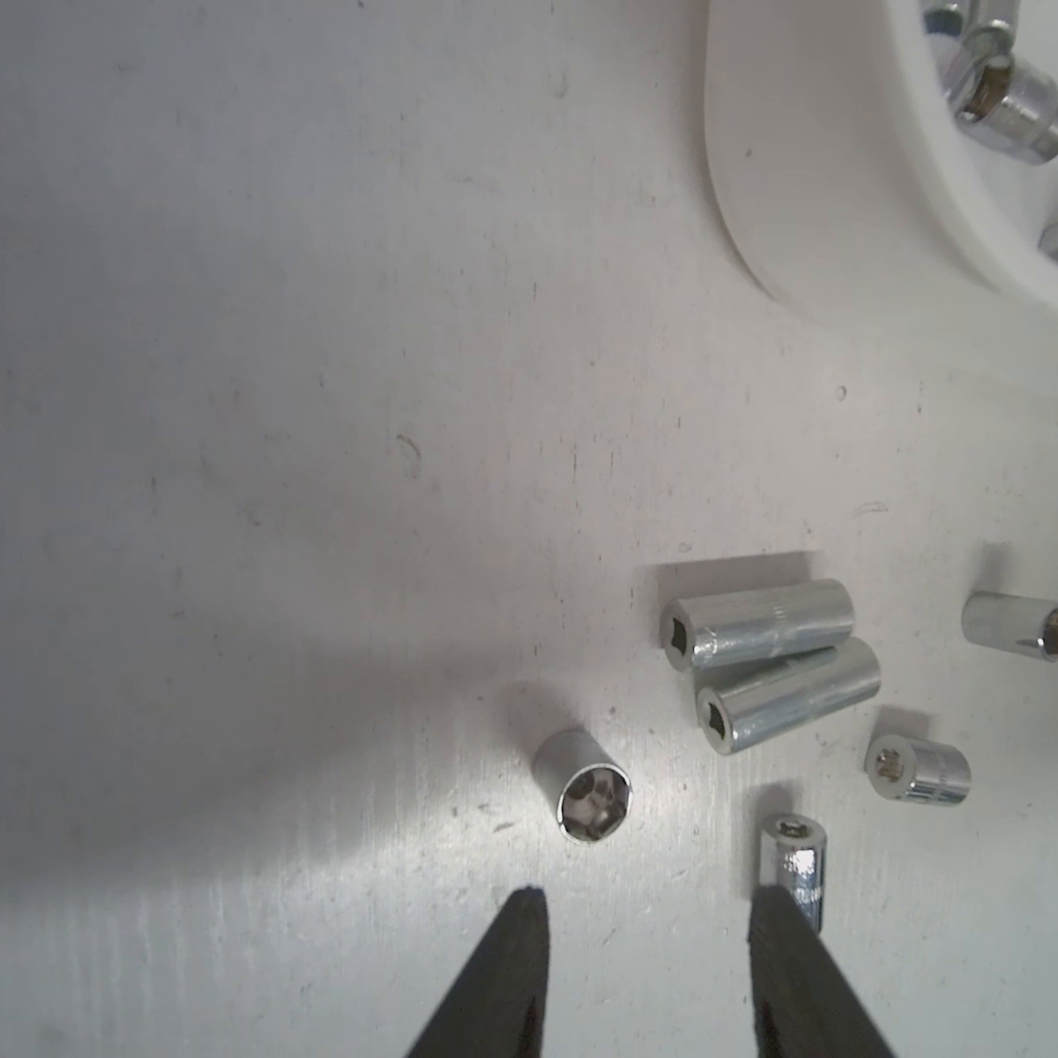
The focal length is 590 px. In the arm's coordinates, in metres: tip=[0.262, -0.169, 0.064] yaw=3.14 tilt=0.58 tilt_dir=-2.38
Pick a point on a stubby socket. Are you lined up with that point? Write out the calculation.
Stubby socket: at (589, 786)
Where the gripper would land: (533, 786)
Gap right in the picture ≈ 0.011 m
Gap up in the picture ≈ 0.000 m
Picture right, in the arm's axes = (cos(yaw), sin(yaw)) = (cos(3.14), sin(3.14)) = (-1.000, 0.002)
Picture up, in the arm's axes = (-sin(yaw), cos(yaw)) = (-0.002, -1.000)
Move = gap right · picture right + gap up · picture up = 0.011 · (-1.000, 0.002) + 0.000 · (-0.002, -1.000) = (-0.011, 0.000) m
Goal = tip + move = (0.262, -0.169) + (-0.011, 0.000) = (0.251, -0.169) m
Distance to move = √((-0.011)² + 0.000²) = 0.011 m
Lined up (within 0.02 m)? 0.011 < 0.02, so yes
